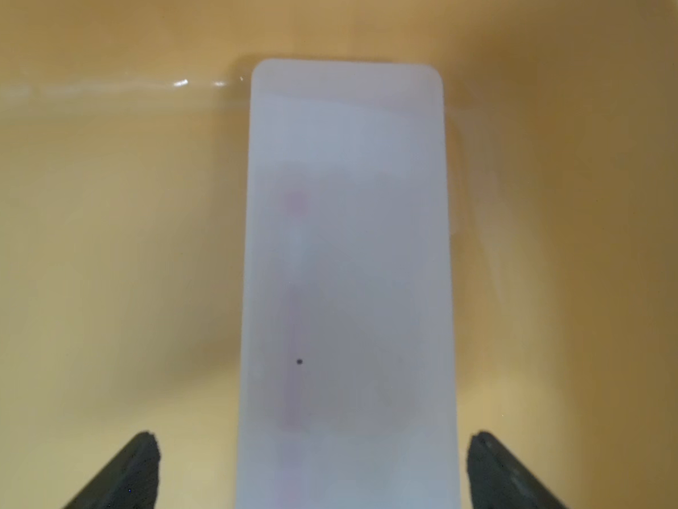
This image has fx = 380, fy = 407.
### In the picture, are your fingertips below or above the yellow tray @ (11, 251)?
Below

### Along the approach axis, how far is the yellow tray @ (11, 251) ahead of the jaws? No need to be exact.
6 centimeters

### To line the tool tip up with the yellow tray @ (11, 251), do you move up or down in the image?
Up

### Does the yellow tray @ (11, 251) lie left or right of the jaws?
Left

